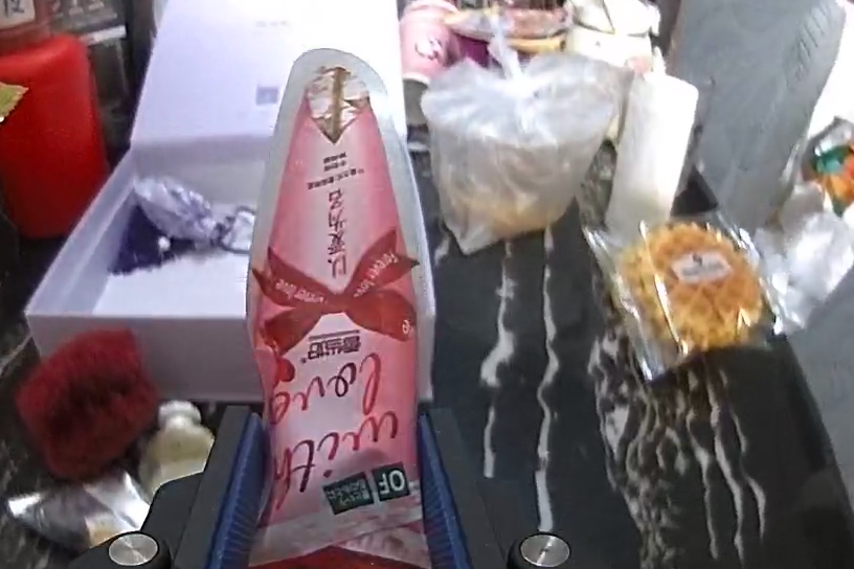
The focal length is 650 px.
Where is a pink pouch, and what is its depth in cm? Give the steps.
Pixel: (332, 285)
Opposite edges: (247, 307), (416, 307)
Size in the image = 416 - 247 = 169 px
Physical size: about 3.6 cm
Distance = focal length * physical size / size in the image = 650 * 3.6 / 169 = 13.8 cm
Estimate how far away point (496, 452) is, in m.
0.31
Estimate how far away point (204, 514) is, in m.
0.09
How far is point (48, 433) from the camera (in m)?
0.24
